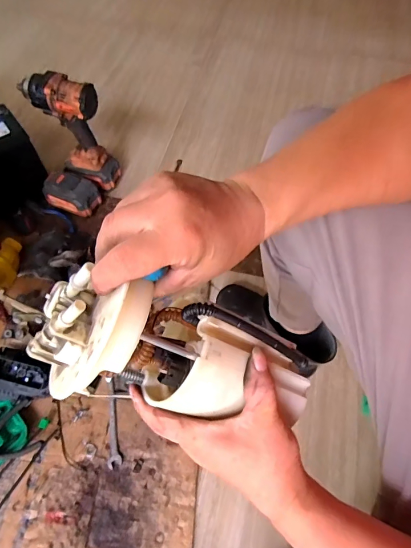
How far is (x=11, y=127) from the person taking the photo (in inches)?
32.70

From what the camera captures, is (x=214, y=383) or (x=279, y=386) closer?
(x=214, y=383)

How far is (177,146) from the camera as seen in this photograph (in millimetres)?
1257

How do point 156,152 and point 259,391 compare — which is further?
point 156,152

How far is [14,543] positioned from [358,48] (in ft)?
5.947

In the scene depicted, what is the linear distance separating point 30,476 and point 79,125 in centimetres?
73.8

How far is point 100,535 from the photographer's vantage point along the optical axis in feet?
2.026

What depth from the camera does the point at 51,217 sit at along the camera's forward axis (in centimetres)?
94.8

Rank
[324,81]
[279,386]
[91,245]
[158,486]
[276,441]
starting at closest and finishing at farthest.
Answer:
[276,441], [279,386], [158,486], [91,245], [324,81]

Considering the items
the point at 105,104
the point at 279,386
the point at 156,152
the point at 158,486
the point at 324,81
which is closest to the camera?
the point at 279,386

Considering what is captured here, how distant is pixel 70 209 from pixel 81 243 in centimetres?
10.9

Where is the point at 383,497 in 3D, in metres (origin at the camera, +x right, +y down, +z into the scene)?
(0.159, 0.200, 0.332)

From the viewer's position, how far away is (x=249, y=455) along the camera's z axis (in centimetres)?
27.9

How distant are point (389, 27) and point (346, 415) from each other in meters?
1.542

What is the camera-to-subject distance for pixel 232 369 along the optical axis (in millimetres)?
291

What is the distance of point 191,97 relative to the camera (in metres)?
1.216

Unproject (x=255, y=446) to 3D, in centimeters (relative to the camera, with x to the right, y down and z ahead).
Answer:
(3.8, 13.0, 28.0)

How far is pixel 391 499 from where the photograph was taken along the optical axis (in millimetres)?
330

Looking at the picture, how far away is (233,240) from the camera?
256 mm

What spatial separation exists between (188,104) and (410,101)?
1.033 meters

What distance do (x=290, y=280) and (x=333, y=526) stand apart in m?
0.276

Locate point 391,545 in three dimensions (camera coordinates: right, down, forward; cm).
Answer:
(13.5, 19.7, 26.9)

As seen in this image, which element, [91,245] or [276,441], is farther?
[91,245]
